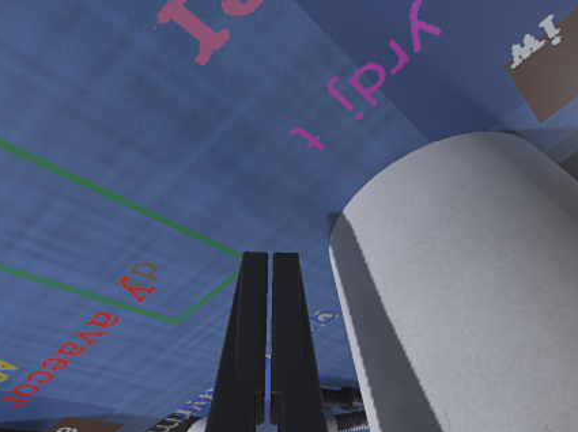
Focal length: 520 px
Operator: Identify whether the bolt located at (343, 398) is left or right of the gripper in the image.
Robot: right
Operator: from the fingertips, is the cup under 100 millimeters away
Robot: Yes.
Operator: What is the projected distance from the fingertips to the bolt located at (343, 398) along the approach direction (millimetres)?
Robot: 28
